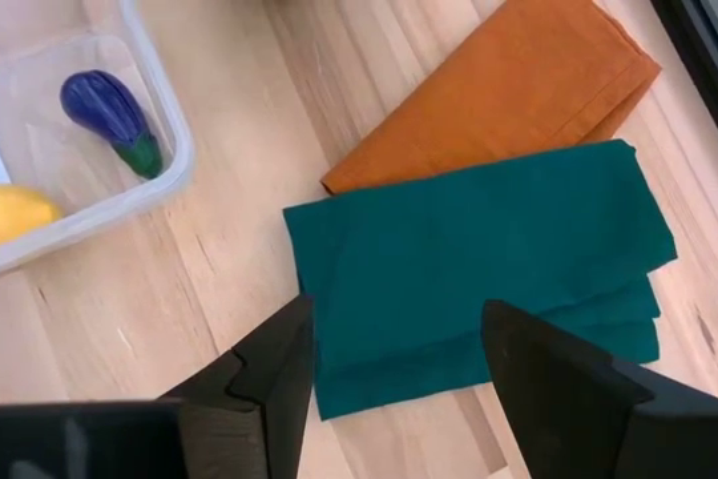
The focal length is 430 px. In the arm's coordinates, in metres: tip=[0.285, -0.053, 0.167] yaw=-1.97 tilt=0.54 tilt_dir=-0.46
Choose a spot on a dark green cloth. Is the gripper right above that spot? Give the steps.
Dark green cloth: pixel (476, 280)
Where the gripper would land: (362, 321)
Gap right in the picture ≈ 0.072 m
Gap up in the picture ≈ 0.025 m
Picture right, in the arm's axes = (cos(yaw), sin(yaw)) = (cos(-1.97), sin(-1.97)) = (-0.389, -0.921)
Picture up, in the arm's axes = (-sin(yaw), cos(yaw)) = (0.921, -0.389)
Move = gap right × picture right + gap up × picture up = 0.072 × (-0.389, -0.921) + 0.025 × (0.921, -0.389) = (-0.005, -0.076) m
New position = tip + move = (0.285, -0.053) + (-0.005, -0.076) = (0.280, -0.129) m
Distance to move = √((-0.005)² + (-0.076)²) = 0.076 m
Lined up (within 0.02 m)? 0.076 ≥ 0.02, so no
